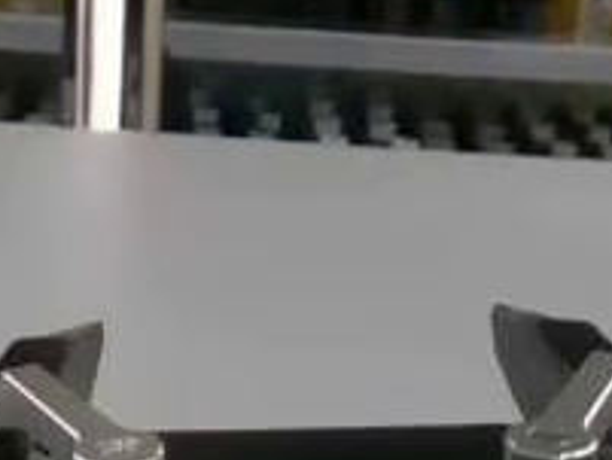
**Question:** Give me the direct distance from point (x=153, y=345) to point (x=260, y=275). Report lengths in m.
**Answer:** 0.070 m.

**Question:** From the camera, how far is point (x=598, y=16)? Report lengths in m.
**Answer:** 1.107 m.

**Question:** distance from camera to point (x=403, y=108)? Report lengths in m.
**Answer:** 1.324 m.

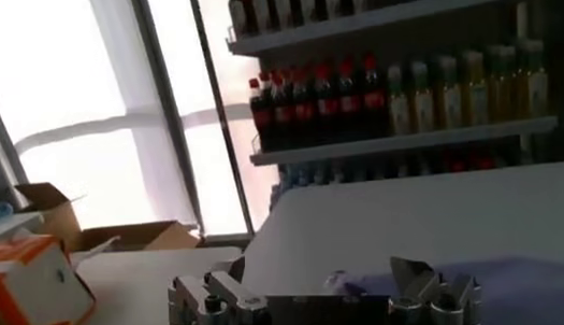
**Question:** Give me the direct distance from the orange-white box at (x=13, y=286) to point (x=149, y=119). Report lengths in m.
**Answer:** 1.811 m.

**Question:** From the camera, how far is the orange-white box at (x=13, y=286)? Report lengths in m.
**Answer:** 0.313 m.

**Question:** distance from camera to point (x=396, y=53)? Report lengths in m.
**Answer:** 1.299 m.

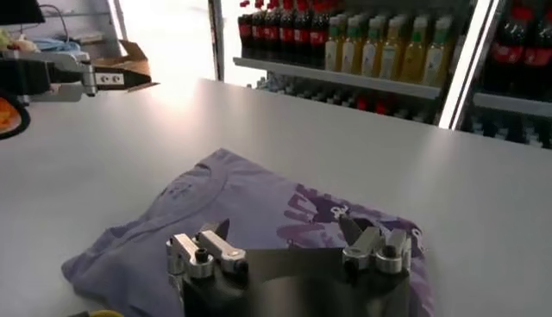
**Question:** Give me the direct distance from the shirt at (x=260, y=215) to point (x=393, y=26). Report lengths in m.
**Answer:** 0.941 m.

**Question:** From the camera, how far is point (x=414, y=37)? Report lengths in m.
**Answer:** 0.941 m.

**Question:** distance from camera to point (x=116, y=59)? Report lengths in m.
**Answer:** 2.480 m.

